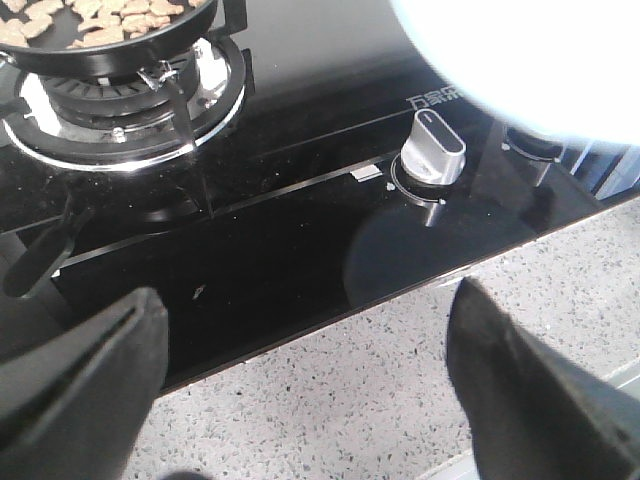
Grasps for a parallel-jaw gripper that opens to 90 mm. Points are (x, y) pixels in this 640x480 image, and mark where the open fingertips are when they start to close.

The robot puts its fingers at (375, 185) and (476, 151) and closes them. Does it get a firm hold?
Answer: Yes

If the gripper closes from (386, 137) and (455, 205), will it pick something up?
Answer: Yes

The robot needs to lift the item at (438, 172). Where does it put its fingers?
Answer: [[369, 151], [492, 179]]

